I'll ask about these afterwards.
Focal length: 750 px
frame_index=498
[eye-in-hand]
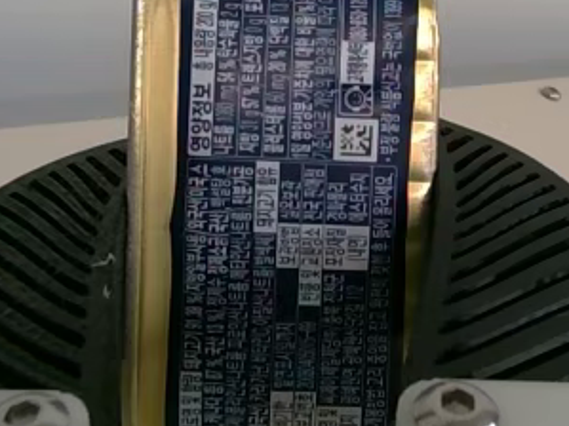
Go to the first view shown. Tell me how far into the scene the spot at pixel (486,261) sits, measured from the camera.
9.7 centimeters.
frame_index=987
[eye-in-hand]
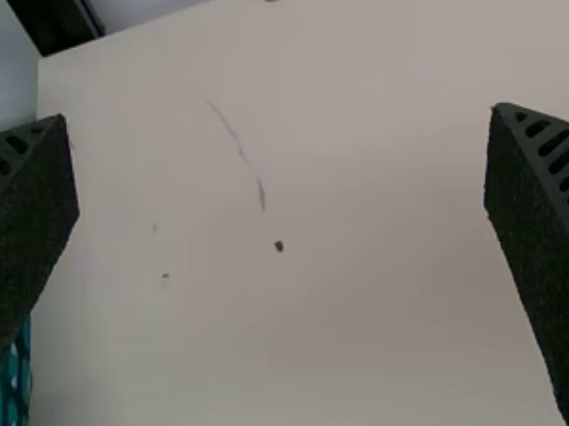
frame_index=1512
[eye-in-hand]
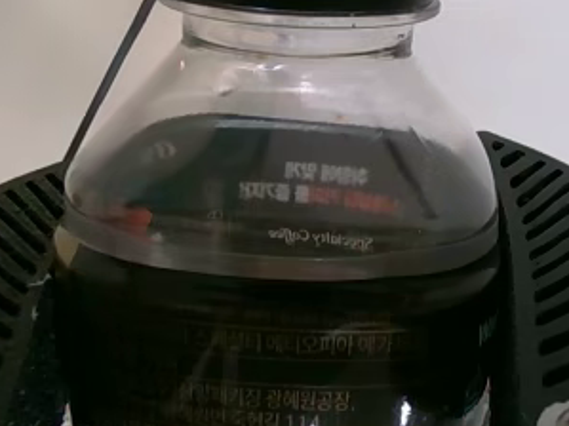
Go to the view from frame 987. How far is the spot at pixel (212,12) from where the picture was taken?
50.3 centimeters.
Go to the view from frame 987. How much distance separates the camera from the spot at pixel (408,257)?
35.2 centimeters.
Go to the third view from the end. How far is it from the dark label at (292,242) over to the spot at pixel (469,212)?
2.6 centimeters.
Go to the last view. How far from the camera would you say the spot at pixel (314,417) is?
8.9 centimeters.
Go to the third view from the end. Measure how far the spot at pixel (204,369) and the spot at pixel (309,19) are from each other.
5.4 centimeters.
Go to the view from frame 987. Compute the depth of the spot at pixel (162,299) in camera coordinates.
37.4 centimeters.
